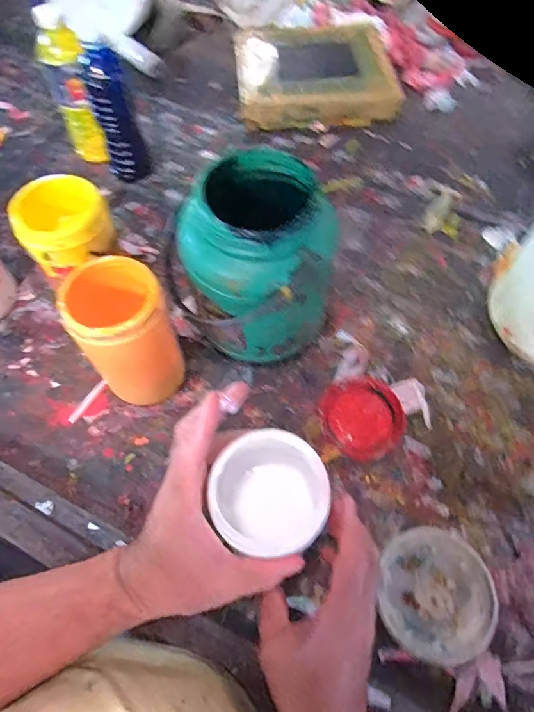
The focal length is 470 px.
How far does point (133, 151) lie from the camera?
0.69 metres

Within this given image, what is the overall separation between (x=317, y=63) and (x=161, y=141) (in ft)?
1.00

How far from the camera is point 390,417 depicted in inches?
21.30

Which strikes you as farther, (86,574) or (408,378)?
(408,378)

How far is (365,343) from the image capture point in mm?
592

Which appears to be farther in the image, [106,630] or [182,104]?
[182,104]

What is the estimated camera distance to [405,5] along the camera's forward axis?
34.05 inches

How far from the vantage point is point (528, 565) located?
472 millimetres

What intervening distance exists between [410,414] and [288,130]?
0.52 m

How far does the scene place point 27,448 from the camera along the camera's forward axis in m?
0.54

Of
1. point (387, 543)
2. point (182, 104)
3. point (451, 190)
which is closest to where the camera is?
point (387, 543)

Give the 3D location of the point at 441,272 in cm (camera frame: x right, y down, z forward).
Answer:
(24.2, -11.6, 64.5)

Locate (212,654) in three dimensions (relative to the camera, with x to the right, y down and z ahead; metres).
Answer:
(-0.051, 0.282, 0.440)

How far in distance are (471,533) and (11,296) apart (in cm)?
62.7

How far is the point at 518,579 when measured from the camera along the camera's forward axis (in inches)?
18.38

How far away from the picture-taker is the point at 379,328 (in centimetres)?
60.2

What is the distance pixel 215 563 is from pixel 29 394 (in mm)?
353

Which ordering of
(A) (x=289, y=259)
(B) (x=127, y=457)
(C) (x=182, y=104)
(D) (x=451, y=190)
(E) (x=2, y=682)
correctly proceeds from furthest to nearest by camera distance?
(C) (x=182, y=104), (D) (x=451, y=190), (B) (x=127, y=457), (A) (x=289, y=259), (E) (x=2, y=682)

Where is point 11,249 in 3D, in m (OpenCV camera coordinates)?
(-0.368, -0.154, 0.672)

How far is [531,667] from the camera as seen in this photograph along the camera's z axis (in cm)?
43.0

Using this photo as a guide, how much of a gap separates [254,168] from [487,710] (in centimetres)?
55.3

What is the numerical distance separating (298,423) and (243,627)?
21.4cm

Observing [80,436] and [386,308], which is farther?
[386,308]
